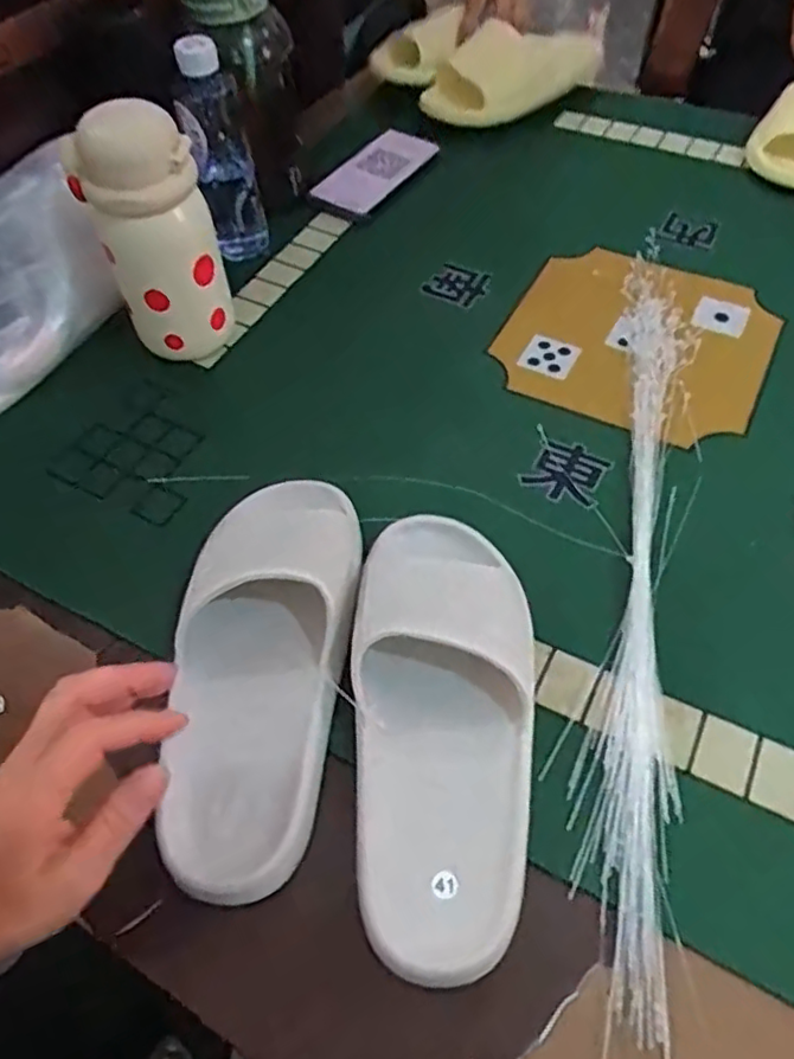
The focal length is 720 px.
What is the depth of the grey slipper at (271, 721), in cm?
40.6
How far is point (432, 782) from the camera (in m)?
0.364
